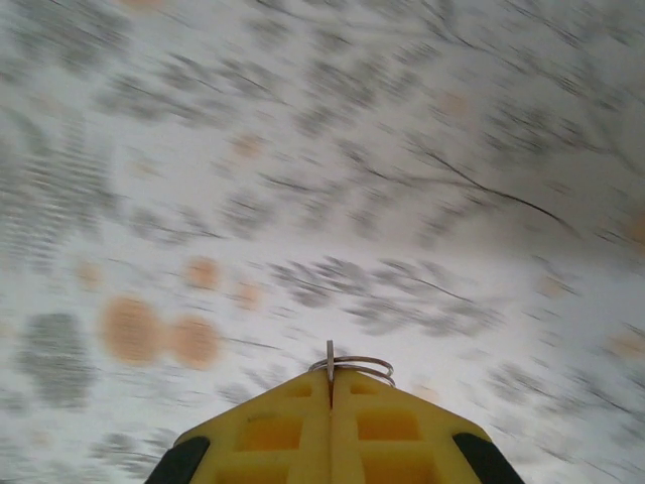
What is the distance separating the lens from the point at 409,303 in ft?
0.594

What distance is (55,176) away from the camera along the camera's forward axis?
0.740 feet

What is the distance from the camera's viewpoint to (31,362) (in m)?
0.240

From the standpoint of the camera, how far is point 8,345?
244 mm

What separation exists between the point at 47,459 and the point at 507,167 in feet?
1.018

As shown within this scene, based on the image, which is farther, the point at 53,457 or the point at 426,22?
the point at 53,457

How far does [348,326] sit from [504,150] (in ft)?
0.345

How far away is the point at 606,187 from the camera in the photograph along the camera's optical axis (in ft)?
0.519

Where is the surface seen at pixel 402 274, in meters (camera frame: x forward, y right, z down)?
(0.181, 0.035, 0.015)

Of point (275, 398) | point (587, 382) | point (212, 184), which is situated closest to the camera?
point (275, 398)

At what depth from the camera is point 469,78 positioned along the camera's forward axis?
168 mm

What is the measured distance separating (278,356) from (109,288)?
0.349 ft

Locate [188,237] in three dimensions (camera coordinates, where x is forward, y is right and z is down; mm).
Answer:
(207, -72, -2)

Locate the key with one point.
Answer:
(350,364)

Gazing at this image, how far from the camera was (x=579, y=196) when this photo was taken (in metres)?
0.161

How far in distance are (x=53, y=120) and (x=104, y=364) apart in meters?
0.143

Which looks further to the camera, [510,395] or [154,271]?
[154,271]

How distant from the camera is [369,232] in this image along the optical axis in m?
0.183
